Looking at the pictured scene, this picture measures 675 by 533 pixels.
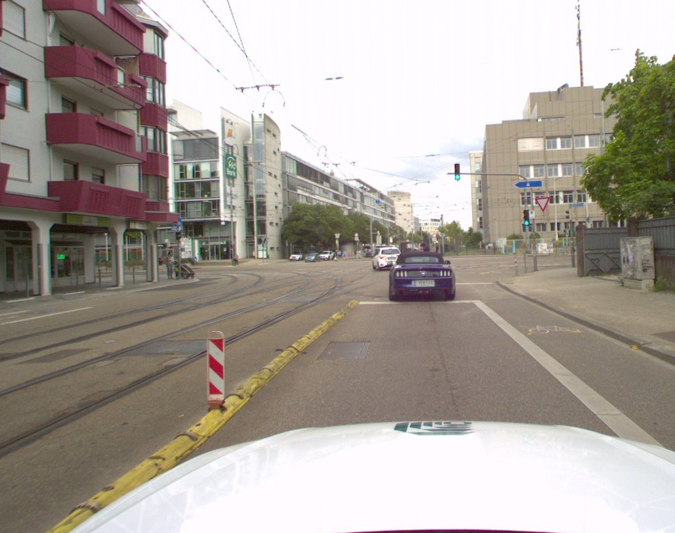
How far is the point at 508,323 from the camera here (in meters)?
8.88

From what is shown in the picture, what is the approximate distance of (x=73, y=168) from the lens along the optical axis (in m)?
23.6

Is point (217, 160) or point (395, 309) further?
point (217, 160)

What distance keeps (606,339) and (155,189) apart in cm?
2679

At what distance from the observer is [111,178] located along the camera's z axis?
26157mm

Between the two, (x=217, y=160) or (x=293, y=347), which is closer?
(x=293, y=347)

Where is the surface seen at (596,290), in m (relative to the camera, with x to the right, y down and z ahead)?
(7.09, 0.69, 11.92)

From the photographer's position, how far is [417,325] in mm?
9166

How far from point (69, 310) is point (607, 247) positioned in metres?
18.2

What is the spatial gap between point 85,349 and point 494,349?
665 cm

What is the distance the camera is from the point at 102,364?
7.55 metres

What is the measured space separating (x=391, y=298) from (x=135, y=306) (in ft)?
26.7

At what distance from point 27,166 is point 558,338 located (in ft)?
69.9

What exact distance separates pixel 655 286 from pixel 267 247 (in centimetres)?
7115

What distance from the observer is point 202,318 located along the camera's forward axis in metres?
11.9

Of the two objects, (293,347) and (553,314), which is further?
(553,314)

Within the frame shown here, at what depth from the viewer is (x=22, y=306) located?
19.1 metres

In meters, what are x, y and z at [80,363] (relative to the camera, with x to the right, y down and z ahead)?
(-3.51, 1.33, 7.66)

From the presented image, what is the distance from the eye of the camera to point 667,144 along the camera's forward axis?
1750cm

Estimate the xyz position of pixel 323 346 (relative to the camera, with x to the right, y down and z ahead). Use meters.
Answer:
(-0.13, 1.22, 7.69)

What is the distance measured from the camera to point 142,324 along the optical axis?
11756mm

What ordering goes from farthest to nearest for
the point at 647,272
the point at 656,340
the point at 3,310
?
1. the point at 3,310
2. the point at 647,272
3. the point at 656,340

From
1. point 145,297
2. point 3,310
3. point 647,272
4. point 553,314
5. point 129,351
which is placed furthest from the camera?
point 145,297
